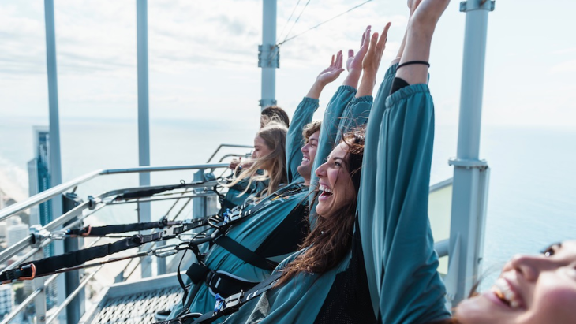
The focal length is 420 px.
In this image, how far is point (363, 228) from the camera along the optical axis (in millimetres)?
767

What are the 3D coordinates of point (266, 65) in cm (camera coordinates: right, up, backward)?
(-17, 78, -339)

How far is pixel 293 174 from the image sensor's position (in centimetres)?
179

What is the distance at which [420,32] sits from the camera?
73 cm

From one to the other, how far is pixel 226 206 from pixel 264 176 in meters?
0.33

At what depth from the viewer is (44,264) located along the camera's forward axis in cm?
132

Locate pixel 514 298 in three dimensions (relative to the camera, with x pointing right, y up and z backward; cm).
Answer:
(25, -15, -46)

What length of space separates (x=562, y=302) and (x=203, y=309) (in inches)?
45.9

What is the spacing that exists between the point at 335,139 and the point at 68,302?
1334 mm

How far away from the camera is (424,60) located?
716 mm

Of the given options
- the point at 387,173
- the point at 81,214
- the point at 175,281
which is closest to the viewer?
the point at 387,173

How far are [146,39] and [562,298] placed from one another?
3.97 metres

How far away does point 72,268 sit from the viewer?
54.4 inches

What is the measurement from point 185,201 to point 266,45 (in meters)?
1.37

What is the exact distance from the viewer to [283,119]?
2422 mm

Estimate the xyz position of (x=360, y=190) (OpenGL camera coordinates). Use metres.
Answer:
(0.14, -0.05, -0.80)

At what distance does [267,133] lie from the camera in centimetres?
209

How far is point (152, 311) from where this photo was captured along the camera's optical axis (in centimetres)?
208

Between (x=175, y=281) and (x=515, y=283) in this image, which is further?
(x=175, y=281)

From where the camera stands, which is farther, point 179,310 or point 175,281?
point 175,281

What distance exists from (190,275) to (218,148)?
8.93ft

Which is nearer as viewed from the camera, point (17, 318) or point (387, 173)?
point (387, 173)

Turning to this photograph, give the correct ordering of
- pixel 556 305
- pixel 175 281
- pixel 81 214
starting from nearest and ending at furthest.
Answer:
pixel 556 305, pixel 81 214, pixel 175 281
